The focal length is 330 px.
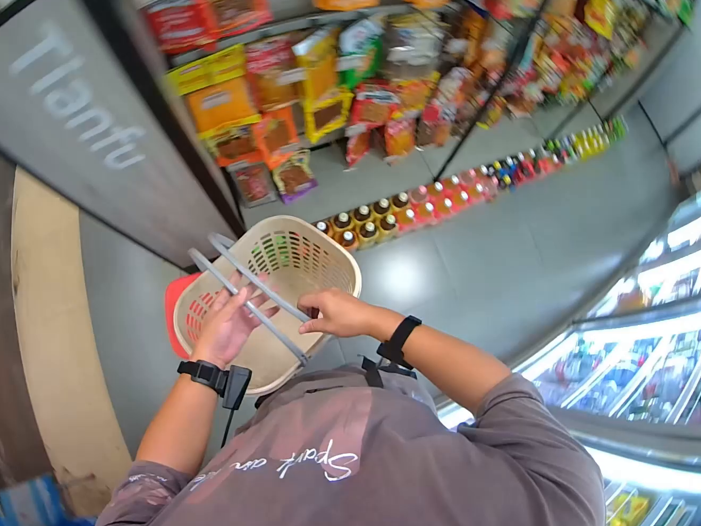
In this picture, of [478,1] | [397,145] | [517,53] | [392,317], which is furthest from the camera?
[397,145]

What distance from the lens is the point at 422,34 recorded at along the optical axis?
81.0 cm

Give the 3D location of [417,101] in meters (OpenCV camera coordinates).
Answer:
(0.322, -0.691, 1.294)

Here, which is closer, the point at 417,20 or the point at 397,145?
the point at 417,20

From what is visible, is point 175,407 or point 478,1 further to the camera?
point 478,1

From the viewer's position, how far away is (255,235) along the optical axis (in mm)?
769

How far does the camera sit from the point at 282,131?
108.9 cm

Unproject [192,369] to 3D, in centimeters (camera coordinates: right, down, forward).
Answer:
(-22.8, 16.4, 42.6)

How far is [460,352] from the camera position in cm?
42.6

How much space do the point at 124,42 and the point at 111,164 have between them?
303 mm

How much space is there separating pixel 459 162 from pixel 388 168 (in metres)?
0.365

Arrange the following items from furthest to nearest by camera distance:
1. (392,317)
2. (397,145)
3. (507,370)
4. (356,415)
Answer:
(397,145) > (392,317) > (507,370) > (356,415)

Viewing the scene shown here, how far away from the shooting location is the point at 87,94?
328 mm

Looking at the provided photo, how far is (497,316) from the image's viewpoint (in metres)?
2.525

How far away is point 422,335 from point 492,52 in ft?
3.843

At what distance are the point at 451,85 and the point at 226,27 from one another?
3.154 feet

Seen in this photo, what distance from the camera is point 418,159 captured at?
1508 mm

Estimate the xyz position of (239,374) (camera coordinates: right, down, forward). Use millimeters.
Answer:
(-161, 173, 456)

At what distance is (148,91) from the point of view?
0.412 metres

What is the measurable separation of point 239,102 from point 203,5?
0.376 metres

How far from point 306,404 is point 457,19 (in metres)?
1.217

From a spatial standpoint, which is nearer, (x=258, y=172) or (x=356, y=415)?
(x=356, y=415)

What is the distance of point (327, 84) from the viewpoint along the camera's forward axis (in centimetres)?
90.4
